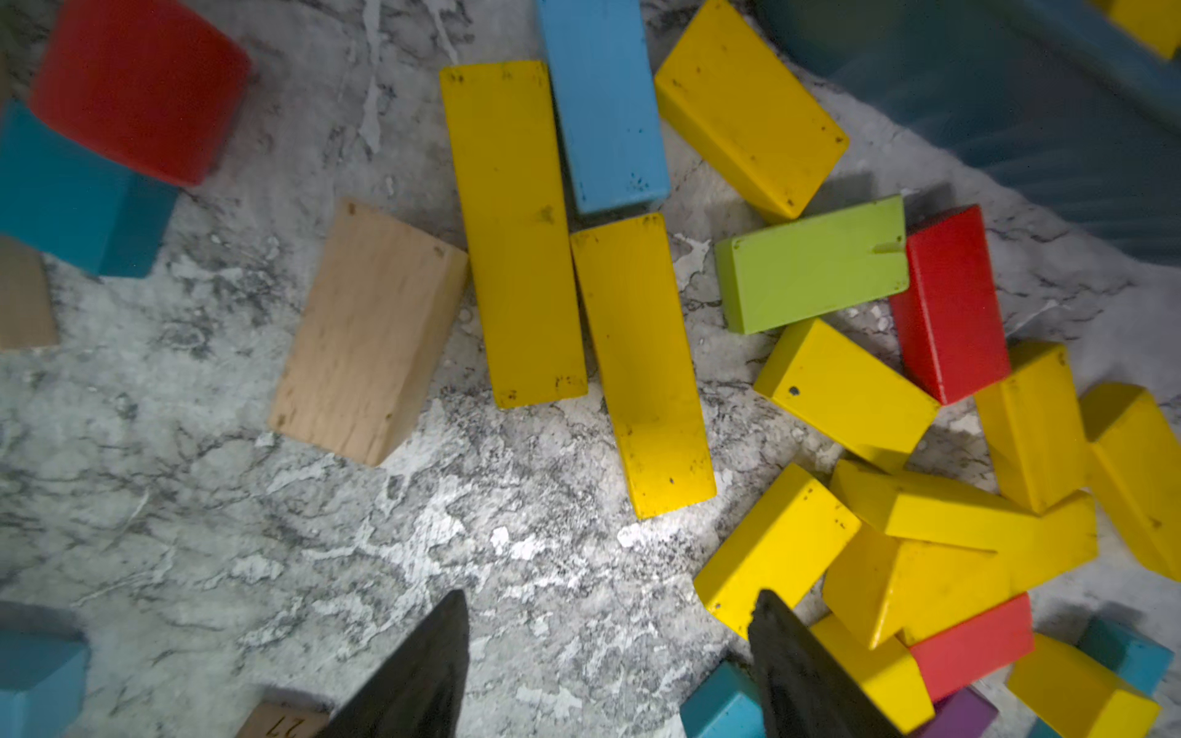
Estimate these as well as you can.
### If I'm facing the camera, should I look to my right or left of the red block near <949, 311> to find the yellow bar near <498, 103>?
right

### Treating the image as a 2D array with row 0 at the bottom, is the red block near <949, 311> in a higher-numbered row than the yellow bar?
no

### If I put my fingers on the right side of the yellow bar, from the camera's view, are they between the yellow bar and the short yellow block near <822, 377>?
yes

